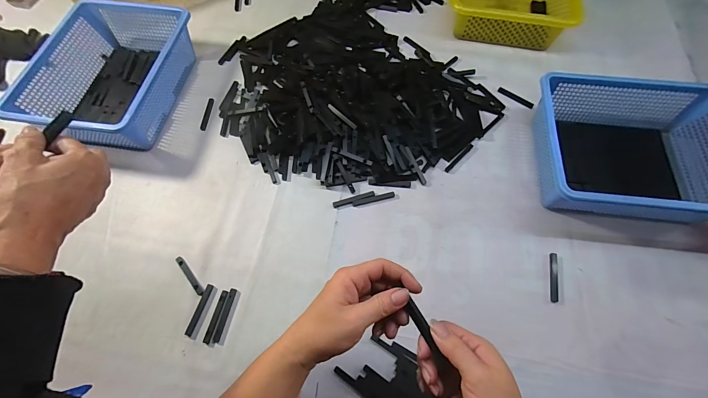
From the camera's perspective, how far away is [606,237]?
1.800 feet

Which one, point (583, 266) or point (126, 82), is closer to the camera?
point (583, 266)

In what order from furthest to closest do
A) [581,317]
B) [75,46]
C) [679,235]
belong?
[75,46], [679,235], [581,317]

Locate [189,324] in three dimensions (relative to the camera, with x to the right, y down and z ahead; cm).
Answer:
(-24.6, 18.8, 48.0)

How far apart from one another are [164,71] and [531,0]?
2.838ft

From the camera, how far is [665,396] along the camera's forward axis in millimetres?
429

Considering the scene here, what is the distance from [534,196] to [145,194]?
2.330 ft

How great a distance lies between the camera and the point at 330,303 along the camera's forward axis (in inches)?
11.07

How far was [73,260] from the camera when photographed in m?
0.530

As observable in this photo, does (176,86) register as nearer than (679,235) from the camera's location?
No

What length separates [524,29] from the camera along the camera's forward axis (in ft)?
2.226

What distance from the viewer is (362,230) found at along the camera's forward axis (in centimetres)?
54.9

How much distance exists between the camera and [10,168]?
0.250 metres

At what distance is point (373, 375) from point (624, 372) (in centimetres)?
34.8

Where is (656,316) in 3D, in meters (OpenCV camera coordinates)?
(0.461, 0.179, 0.487)

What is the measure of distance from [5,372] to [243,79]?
61.7cm

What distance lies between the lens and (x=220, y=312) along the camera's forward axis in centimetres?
49.0

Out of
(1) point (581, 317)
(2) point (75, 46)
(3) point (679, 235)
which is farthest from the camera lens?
(2) point (75, 46)

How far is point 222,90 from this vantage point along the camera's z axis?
68.5 cm

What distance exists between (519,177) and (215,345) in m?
0.584

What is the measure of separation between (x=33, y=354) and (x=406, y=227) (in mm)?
457

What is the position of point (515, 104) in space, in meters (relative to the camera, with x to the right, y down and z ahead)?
(0.331, -0.194, 0.655)

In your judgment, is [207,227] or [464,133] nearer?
[207,227]
